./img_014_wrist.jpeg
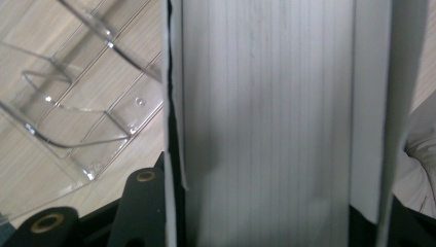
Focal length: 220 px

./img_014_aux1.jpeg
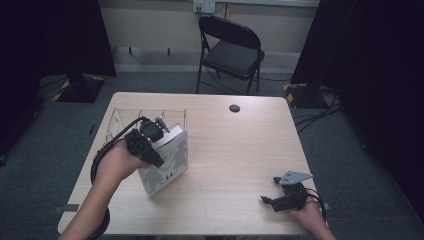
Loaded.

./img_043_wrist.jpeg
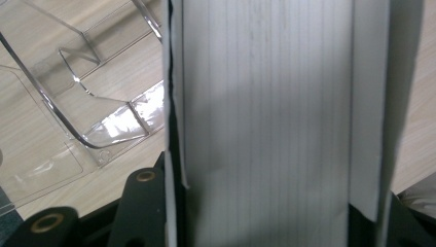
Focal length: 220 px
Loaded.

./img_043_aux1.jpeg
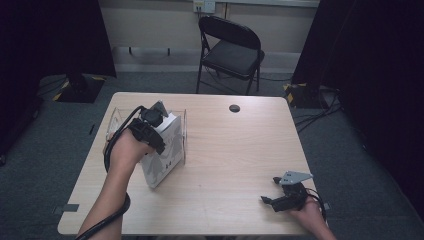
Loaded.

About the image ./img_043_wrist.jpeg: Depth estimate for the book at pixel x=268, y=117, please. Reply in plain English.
It's 0.064 metres away.
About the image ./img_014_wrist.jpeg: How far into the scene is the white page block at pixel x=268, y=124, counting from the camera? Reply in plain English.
Its depth is about 0.064 metres.
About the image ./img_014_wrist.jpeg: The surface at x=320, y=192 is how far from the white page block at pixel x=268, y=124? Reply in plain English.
I get 0.025 metres.
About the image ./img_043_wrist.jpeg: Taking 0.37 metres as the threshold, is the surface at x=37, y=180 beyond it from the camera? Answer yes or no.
no
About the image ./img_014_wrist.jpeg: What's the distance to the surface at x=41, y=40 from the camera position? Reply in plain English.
The depth is 0.284 metres.
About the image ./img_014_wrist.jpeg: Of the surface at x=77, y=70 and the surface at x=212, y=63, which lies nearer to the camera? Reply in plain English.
the surface at x=212, y=63
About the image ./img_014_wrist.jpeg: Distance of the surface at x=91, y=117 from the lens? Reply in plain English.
That's 0.283 metres.
